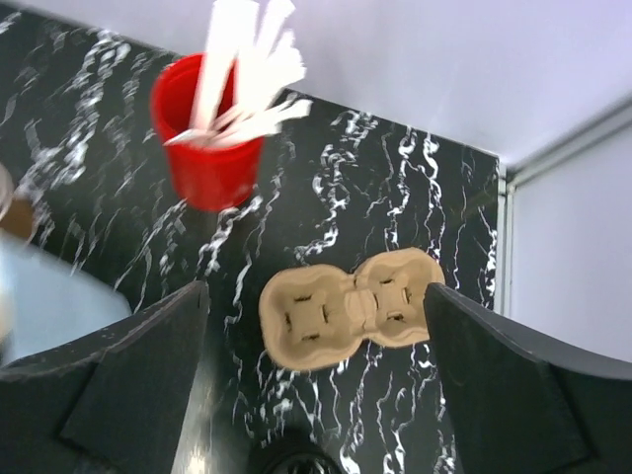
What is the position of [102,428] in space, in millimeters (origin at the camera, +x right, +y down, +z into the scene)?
(-43, 37, 75)

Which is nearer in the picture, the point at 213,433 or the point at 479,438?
the point at 479,438

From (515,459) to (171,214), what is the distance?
1.498 feet

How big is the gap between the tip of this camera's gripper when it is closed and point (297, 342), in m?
0.300

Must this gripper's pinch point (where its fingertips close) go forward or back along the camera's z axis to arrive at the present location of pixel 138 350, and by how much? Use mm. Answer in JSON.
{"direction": "back", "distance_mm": 59}

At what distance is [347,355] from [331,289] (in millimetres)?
76

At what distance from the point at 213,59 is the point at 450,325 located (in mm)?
347

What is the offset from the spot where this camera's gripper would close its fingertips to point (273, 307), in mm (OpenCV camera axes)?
(-47, 50, 257)

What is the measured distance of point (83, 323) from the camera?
271 mm

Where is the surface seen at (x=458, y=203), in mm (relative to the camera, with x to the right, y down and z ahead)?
(207, -56, 577)

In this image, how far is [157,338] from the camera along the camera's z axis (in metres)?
0.100

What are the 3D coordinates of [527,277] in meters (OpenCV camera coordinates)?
(0.304, 0.054, 0.562)

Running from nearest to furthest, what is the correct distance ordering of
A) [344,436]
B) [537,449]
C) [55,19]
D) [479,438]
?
[537,449], [479,438], [344,436], [55,19]

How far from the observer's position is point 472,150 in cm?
61.0

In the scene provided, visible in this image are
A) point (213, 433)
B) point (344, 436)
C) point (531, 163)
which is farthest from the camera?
point (531, 163)

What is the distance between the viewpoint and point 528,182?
61.3 centimetres

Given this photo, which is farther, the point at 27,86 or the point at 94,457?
the point at 27,86

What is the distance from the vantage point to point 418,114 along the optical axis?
563mm

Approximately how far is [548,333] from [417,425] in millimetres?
212

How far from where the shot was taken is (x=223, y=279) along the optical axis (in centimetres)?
46.5

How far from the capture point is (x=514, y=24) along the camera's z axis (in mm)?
400

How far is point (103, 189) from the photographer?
1.507ft

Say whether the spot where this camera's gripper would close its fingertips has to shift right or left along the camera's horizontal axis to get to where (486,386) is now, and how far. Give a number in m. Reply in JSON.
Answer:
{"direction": "right", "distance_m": 0.041}

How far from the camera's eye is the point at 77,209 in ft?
1.465

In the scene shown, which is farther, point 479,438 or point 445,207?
point 445,207

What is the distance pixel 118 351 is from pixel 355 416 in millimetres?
427

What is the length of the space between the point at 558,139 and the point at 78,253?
64.9 centimetres
